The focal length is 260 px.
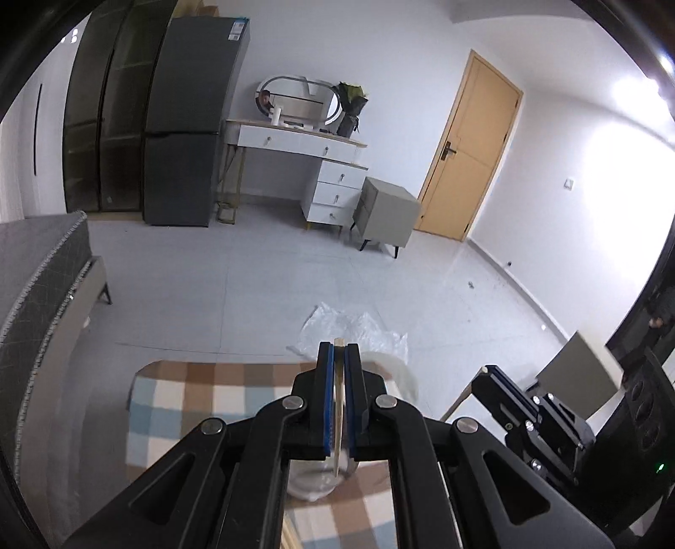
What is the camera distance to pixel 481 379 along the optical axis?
0.438 ft

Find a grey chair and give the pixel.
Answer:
(578,380)

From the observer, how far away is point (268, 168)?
1.941 meters

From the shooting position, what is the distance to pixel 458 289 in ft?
6.159

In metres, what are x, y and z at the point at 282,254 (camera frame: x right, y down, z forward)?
(-0.334, -0.210, 1.584)

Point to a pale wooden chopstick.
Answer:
(338, 405)

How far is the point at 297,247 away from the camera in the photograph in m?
1.687

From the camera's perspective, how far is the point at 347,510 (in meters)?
0.325

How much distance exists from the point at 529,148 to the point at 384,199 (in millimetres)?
2053

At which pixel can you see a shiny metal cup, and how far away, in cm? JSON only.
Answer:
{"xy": [317, 482], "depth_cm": 28.1}

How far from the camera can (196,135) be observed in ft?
3.804

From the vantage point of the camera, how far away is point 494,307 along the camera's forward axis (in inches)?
72.48

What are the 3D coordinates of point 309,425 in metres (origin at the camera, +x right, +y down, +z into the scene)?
(-0.008, 0.043, 0.074)

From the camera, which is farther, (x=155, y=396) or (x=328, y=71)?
(x=328, y=71)

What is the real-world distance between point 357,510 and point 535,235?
2.821 m

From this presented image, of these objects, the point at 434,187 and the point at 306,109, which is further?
the point at 434,187

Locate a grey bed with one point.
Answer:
(42, 275)

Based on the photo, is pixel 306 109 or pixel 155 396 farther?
pixel 306 109

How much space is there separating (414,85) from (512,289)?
86.68 inches

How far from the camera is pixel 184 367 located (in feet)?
1.506

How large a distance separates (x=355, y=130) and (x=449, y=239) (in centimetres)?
171.7
